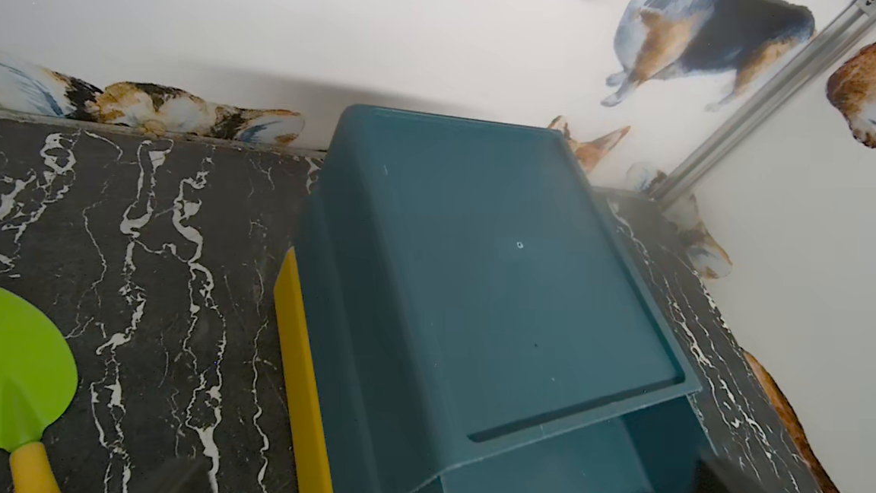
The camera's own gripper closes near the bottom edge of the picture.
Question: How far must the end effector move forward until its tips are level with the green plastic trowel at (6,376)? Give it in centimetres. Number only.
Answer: 18.8

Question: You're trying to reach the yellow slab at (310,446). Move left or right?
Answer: left

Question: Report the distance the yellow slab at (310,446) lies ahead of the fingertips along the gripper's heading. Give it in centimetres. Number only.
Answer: 17.9

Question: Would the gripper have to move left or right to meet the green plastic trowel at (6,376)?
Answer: left

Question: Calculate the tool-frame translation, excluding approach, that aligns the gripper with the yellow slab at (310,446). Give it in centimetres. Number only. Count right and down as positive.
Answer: [-9.8, 21.4]

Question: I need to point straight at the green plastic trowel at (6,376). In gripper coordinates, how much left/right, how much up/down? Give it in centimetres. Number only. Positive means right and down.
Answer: [-29.5, 16.3]

